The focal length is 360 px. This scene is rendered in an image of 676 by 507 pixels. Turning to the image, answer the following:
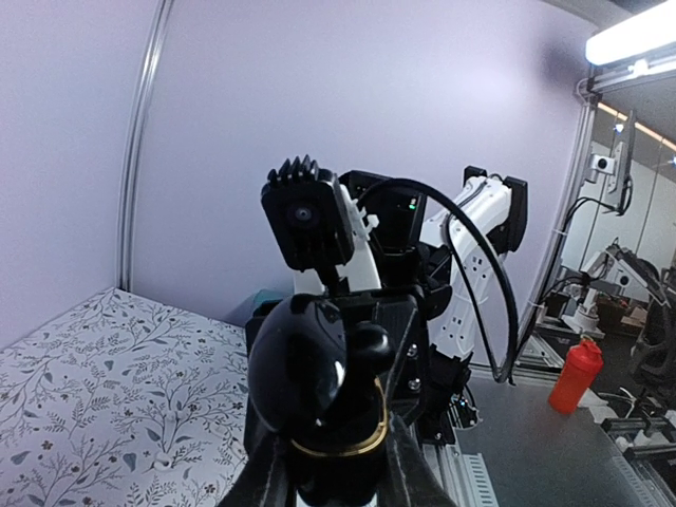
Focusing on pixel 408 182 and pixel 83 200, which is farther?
pixel 83 200

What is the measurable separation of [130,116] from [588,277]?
117.7cm

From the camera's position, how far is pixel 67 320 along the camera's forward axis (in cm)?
61.0

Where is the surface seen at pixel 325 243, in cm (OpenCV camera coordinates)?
(-0.5, -0.3, 17.8)

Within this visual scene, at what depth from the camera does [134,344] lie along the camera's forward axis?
61.9cm

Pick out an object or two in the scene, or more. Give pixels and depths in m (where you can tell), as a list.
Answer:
- ceiling strip light [634, 36]
- red plastic bottle [576, 376]: 0.648 m
- grey workbench [528, 445]: 0.551 m

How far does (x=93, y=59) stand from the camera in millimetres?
538

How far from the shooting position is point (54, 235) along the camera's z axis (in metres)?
0.570

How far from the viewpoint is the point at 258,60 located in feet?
2.342

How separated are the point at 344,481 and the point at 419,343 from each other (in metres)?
0.119

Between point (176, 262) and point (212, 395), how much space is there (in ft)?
1.321

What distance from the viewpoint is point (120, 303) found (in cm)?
75.0

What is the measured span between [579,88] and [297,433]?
905 millimetres

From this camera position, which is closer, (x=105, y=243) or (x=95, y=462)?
(x=95, y=462)

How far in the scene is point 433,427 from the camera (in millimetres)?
567

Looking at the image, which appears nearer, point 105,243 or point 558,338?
point 105,243

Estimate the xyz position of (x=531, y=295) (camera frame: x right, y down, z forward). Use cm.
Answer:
(47.8, 11.2, 78.2)

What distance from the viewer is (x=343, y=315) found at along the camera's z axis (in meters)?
0.182
